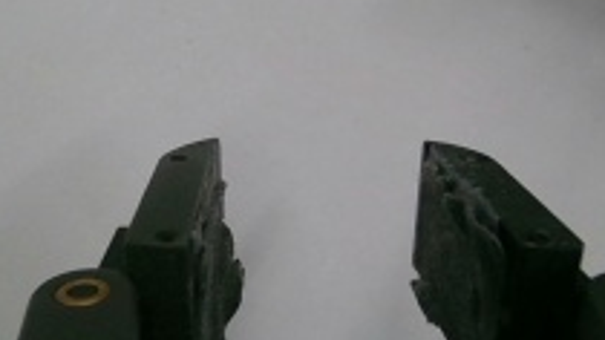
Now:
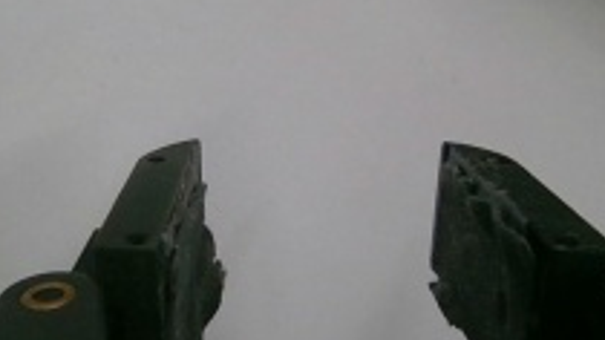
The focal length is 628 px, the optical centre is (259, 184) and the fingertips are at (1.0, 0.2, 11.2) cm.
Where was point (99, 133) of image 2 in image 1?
[129, 138]
